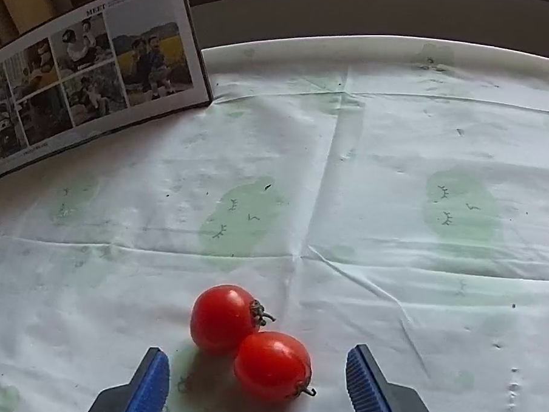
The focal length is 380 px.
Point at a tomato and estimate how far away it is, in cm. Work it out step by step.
Location: (272, 365)
Endpoints: (233, 370), (310, 362)
Size in the image = sqrt((310 - 233)^2 + (370 - 362)^2) = 77 px
True size: about 2.8 cm
Depth = focal length * true size / size in the image = 380 * 2.8 / 77 = 13.8 cm
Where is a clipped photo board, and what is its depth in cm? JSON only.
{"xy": [117, 63], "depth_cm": 31.5}
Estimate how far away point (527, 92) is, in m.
0.260
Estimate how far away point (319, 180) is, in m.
0.222
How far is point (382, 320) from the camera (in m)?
0.150
